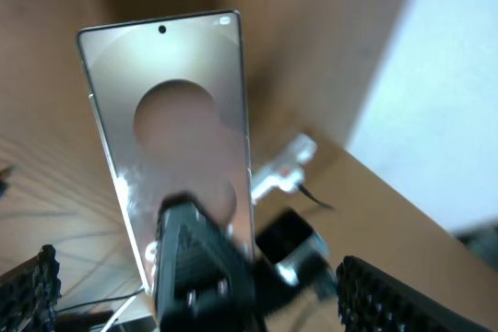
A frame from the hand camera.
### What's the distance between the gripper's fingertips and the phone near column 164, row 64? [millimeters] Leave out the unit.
94

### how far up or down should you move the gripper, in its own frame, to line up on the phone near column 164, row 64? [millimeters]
54 up

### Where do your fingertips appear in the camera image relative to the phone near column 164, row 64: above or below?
below

